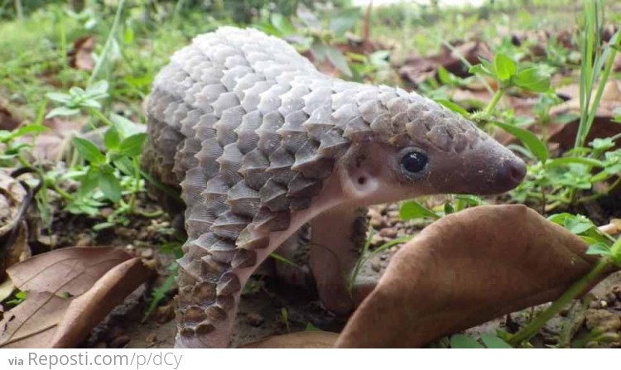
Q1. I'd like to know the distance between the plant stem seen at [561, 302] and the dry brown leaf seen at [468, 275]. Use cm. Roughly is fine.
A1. Close to 4 cm.

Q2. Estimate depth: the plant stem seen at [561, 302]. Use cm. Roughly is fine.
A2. The depth is 34 cm.

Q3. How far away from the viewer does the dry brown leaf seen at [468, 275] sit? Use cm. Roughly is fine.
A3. 32 cm or so.

